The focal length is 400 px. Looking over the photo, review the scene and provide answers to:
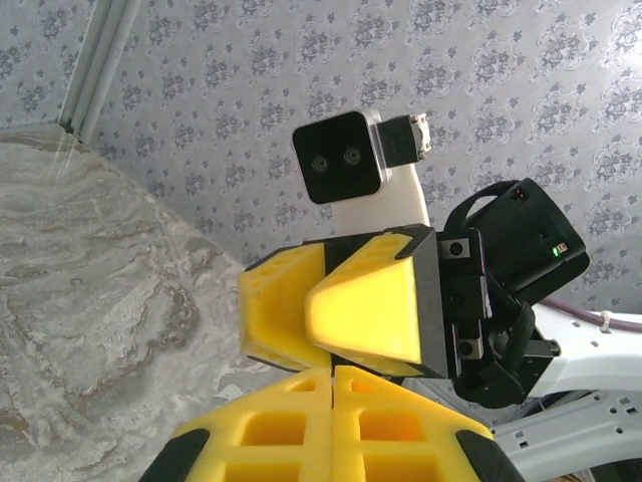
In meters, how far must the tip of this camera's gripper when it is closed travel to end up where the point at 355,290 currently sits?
0.036

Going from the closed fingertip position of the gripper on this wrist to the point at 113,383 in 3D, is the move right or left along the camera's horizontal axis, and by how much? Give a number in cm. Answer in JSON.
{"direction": "left", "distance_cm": 22.9}

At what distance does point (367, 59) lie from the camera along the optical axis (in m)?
0.595

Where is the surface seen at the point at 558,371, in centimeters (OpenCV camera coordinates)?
(16.8, 9.3, 28.2)

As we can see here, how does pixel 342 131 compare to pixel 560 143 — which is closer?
pixel 342 131

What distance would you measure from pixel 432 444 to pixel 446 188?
61.9 cm

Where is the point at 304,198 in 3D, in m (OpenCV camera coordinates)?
(-0.038, -0.077, 0.703)

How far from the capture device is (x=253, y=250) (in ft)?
2.517

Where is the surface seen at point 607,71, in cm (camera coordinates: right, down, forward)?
(38.4, -23.2, 53.1)

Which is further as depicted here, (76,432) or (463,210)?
(76,432)

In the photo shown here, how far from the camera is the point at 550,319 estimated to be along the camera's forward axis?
0.995ft

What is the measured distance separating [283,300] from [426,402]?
0.080 m

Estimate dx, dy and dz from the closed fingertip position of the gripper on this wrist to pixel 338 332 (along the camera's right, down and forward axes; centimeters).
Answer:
(0.2, -0.8, 2.5)

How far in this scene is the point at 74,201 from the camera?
1.883 ft

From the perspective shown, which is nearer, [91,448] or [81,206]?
[91,448]

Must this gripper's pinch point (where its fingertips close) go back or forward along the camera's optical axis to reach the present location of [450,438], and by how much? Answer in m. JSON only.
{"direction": "back", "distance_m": 0.032}

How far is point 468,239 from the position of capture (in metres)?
0.182

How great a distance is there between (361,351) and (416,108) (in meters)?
0.555

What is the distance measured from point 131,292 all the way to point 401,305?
48.4cm

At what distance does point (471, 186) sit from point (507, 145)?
79mm

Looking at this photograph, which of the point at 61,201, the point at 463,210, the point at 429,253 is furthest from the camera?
the point at 61,201

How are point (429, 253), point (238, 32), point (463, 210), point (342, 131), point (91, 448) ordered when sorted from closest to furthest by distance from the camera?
point (429, 253) → point (342, 131) → point (463, 210) → point (91, 448) → point (238, 32)

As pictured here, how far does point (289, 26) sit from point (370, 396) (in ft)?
2.105

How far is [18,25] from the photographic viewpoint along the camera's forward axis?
538 mm

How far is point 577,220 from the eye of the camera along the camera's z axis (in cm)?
61.2

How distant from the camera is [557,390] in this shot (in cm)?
29.0

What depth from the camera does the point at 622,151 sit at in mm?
563
